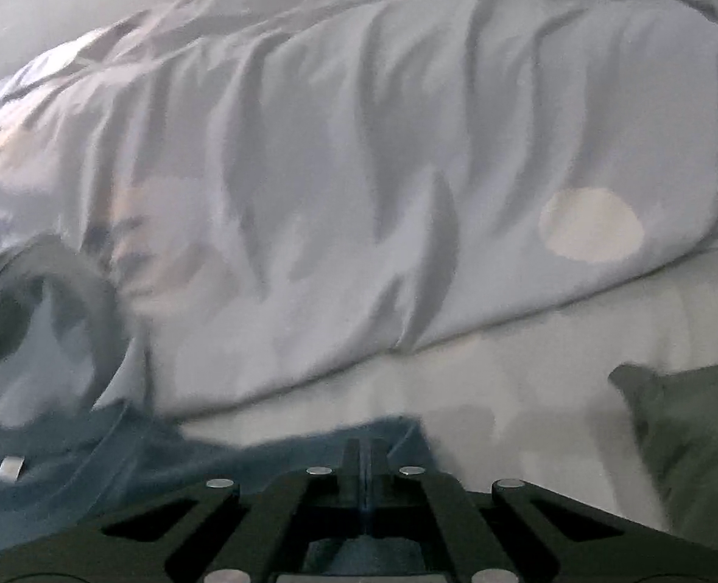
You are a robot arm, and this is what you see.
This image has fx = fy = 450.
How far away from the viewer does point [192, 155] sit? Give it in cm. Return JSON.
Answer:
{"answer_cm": 42.1}
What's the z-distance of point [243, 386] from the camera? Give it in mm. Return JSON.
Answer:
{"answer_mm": 282}
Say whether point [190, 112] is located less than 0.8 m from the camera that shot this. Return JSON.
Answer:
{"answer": true}
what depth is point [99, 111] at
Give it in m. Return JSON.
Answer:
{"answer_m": 0.435}
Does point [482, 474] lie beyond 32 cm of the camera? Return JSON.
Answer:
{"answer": false}
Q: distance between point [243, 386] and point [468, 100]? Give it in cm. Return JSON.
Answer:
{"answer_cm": 33.6}
